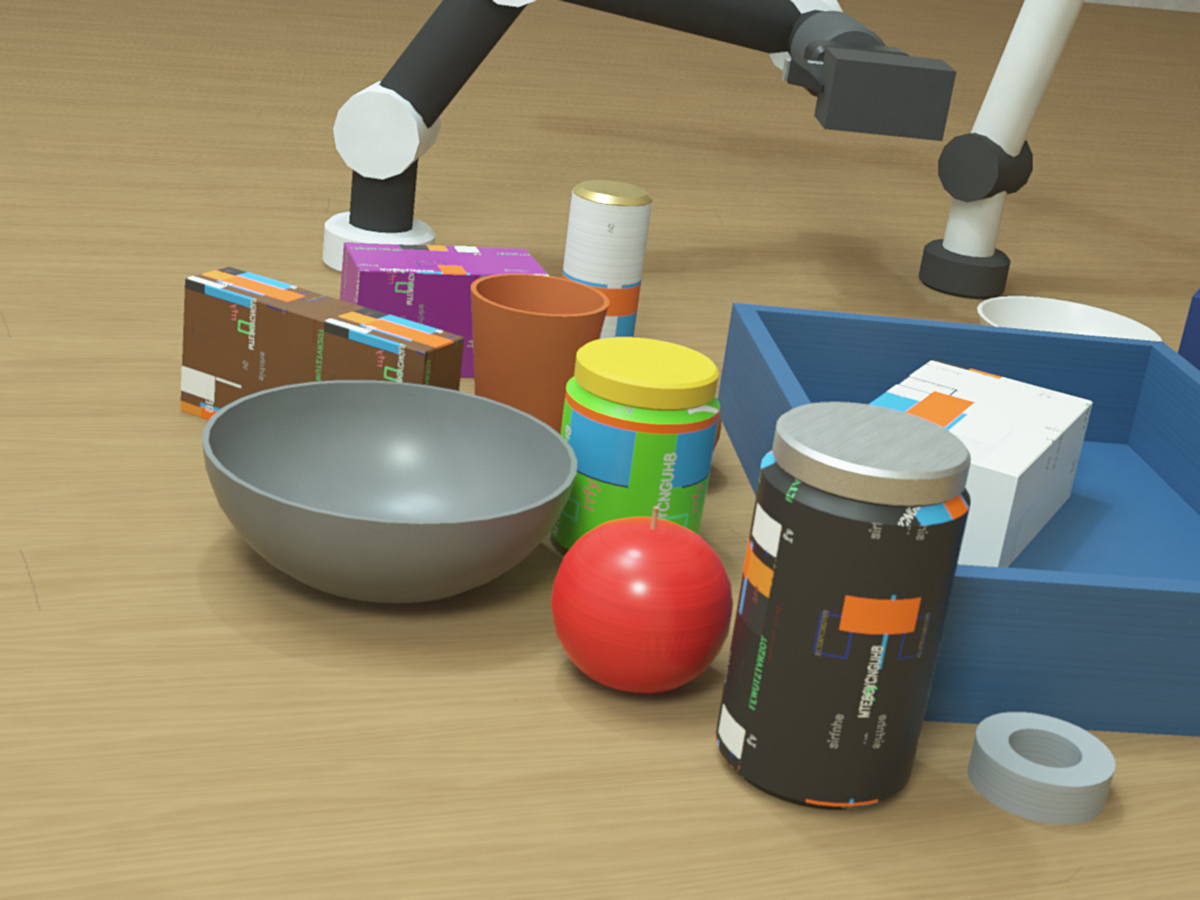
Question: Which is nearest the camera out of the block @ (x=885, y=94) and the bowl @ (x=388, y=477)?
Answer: the bowl

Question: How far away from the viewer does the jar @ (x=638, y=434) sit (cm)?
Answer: 87.6 centimetres

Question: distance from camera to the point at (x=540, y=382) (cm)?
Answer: 101.2 centimetres

